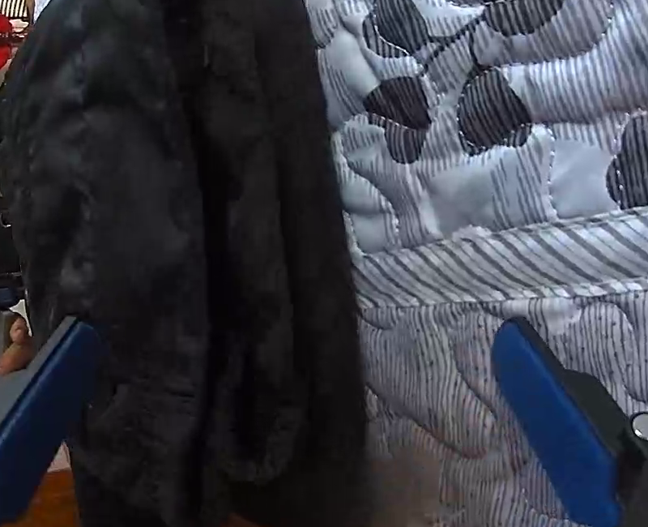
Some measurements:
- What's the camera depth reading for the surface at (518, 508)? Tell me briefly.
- Looks like 4.2 inches.
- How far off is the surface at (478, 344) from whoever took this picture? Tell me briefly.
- Roughly 4.7 inches.
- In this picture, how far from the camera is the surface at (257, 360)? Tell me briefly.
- It's about 5.1 inches away.
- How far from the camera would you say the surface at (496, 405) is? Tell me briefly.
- Approximately 4.5 inches.
